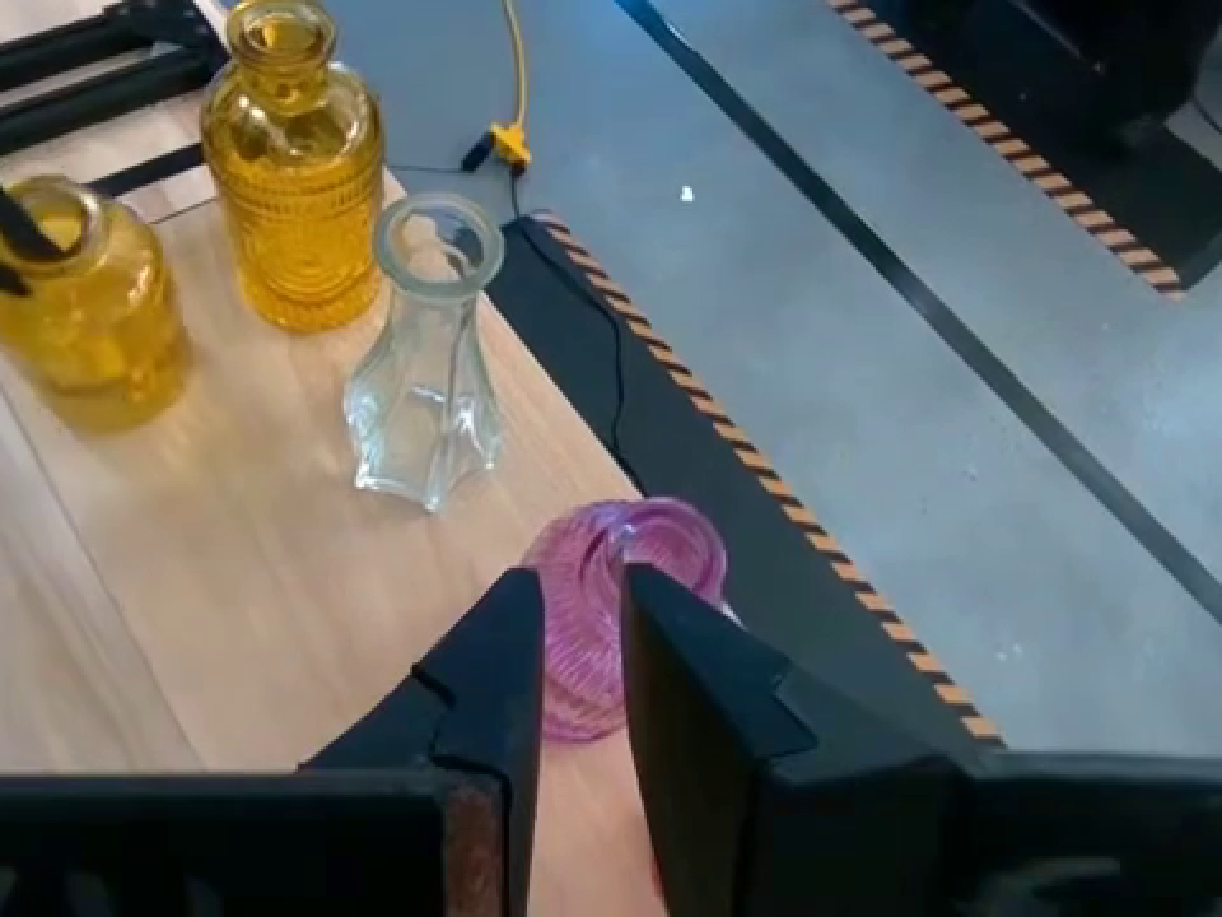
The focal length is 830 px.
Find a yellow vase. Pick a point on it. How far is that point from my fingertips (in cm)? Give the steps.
Where the fingertips would meet: at (584, 599), depth ≈ 10.9 cm
Yellow vase: at (294, 141), depth ≈ 27.6 cm
Forward = object depth - fingertip depth = 27.6 - 10.9 = 16.7 cm
Right of the fingertips ≈ -8.1 cm
Down from the fingertips ≈ -12.6 cm
Straight-line distance = √(forward² + right² + down²) = √(16.7² + (-8.1)² + (-12.6)²) = 22.4 cm
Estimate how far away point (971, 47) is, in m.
2.118
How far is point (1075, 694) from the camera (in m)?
1.416
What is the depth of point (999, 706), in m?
1.387
